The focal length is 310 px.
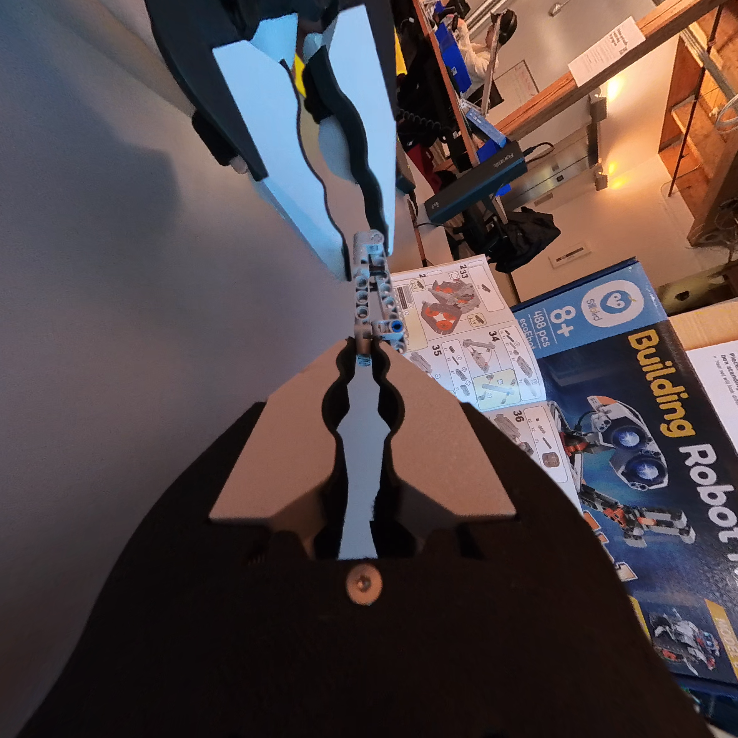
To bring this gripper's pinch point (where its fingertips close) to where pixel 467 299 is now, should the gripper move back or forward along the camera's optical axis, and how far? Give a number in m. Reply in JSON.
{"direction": "forward", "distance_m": 0.191}

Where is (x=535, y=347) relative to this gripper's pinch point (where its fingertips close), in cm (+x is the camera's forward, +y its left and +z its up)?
(16.7, -17.4, 0.9)

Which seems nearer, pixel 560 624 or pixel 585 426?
pixel 560 624

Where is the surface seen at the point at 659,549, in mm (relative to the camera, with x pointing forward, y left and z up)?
(236, -222, -137)

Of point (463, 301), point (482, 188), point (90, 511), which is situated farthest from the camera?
point (482, 188)

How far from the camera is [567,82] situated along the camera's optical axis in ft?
8.475

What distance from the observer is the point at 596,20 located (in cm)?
431.6

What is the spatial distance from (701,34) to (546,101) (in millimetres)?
2968

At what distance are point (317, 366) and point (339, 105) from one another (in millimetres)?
123

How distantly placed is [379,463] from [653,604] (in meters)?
0.229

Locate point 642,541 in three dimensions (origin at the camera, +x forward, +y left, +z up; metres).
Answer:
(0.243, -0.214, -0.135)

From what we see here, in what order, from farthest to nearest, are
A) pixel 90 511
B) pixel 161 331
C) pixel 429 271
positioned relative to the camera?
pixel 429 271, pixel 161 331, pixel 90 511

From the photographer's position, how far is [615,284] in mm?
286

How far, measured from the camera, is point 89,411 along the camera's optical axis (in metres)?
0.123

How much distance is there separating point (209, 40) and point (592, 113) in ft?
22.327

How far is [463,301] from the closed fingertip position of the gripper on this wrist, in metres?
0.227

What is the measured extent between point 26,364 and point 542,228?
10.542 feet

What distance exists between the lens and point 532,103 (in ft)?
8.950

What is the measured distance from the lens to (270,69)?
0.119 m

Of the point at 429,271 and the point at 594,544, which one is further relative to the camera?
the point at 429,271

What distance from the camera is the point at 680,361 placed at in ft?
0.817

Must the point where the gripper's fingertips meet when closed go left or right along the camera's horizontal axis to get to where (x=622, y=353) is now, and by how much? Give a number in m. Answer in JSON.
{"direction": "right", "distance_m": 0.225}

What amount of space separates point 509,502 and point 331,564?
39 mm

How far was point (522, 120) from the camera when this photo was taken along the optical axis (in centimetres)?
276.8

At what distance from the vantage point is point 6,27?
5.54 inches

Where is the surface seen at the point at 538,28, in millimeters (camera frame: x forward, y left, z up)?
(4743, -2594, 5214)

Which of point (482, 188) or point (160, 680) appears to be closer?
point (160, 680)
